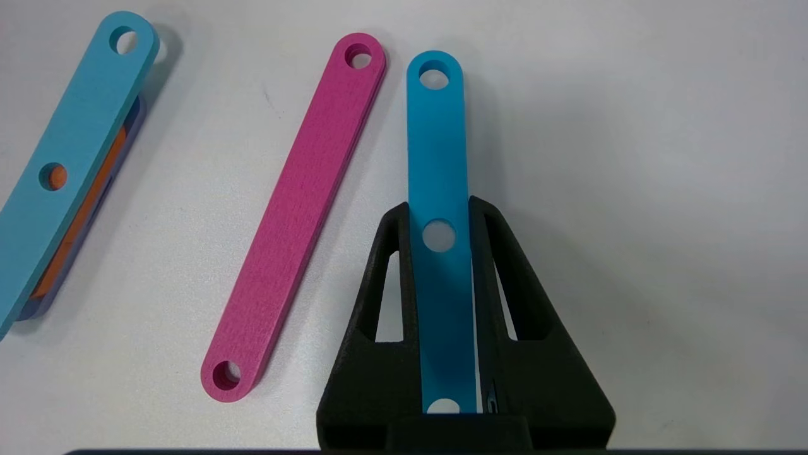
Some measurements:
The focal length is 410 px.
How broad is the pink strip at x=297, y=208? Tell me briefly. Answer: About 0.8 inches.
Based on this photo, what's the distance between the blue strip at x=436, y=146 and the pink strip at x=297, y=208? Answer in a sentence. Answer: The distance is about 1.9 inches.
From end to end, how long is the pink strip at x=297, y=208? Tell me briefly. Answer: Approximately 5.0 inches.
